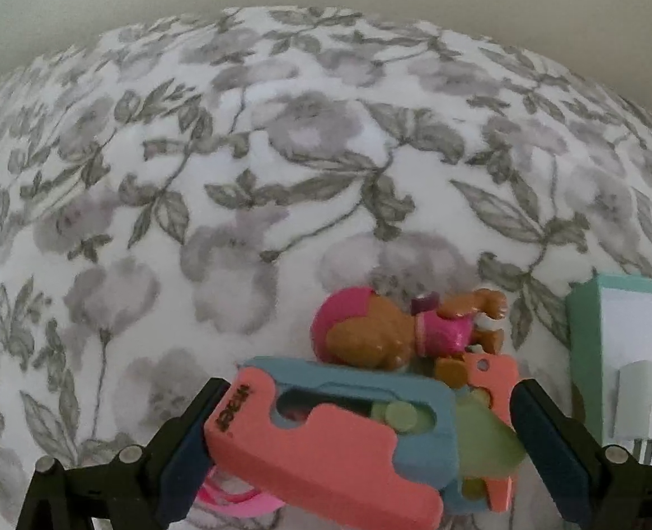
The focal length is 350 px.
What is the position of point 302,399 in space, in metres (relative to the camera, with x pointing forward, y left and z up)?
(0.101, 0.008, -0.041)

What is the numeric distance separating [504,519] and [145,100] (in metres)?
0.366

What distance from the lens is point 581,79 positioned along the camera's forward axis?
25.2 centimetres

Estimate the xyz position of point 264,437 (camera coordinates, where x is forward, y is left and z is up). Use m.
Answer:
(0.084, 0.018, -0.046)

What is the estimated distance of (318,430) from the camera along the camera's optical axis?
8.6 cm

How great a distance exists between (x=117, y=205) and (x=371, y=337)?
176 millimetres

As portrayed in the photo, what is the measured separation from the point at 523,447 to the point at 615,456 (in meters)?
0.039

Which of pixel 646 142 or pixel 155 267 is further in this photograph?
pixel 646 142

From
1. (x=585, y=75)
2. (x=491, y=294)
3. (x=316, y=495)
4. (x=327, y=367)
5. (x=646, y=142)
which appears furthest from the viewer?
(x=585, y=75)

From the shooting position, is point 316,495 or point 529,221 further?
point 529,221

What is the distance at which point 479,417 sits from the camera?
95 millimetres

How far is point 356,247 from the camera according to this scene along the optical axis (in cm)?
17.2

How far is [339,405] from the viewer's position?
0.100 meters

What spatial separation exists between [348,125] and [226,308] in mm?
126

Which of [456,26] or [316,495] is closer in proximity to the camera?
[316,495]

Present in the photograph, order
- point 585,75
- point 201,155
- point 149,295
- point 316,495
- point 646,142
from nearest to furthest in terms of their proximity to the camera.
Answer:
point 316,495 → point 149,295 → point 201,155 → point 646,142 → point 585,75

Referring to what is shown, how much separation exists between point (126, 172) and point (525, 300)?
254 mm

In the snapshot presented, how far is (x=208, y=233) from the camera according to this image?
0.177 metres

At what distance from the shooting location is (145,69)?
256 millimetres

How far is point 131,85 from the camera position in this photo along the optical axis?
247 mm

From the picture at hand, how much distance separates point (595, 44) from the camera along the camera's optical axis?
9.61 inches

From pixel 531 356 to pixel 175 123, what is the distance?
266mm

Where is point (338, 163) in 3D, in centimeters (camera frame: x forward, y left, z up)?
(19.2, -0.6, 5.8)
